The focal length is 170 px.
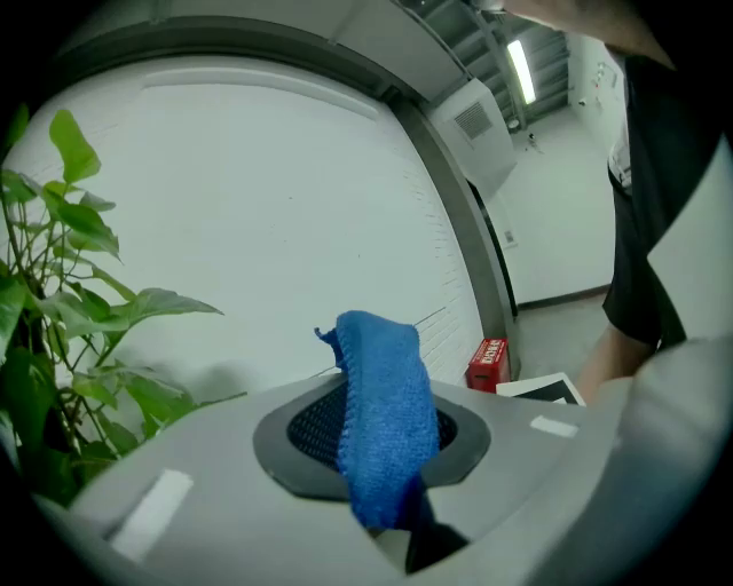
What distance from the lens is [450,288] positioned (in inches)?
43.44

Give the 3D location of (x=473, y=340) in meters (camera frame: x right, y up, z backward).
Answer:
(0.844, -0.395, -1.177)

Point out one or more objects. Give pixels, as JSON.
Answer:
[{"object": "blue knitted cloth", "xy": [384, 389]}]

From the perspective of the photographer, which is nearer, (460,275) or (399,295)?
(399,295)

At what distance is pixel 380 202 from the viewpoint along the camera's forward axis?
2.879 ft

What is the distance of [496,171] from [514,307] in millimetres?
2523

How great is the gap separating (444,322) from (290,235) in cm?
94.3

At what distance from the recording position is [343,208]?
2.364 feet

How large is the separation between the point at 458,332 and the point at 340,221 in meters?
1.00

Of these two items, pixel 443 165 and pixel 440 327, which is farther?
pixel 443 165

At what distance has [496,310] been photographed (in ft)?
3.89

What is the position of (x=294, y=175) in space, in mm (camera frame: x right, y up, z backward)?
(-288, 475, -613)

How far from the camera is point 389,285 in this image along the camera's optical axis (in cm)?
78.3

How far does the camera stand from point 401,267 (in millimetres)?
856

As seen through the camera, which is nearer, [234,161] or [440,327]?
[234,161]

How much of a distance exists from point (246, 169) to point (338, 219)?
0.42 m

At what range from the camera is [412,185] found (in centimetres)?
113.0

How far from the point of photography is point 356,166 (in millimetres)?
840
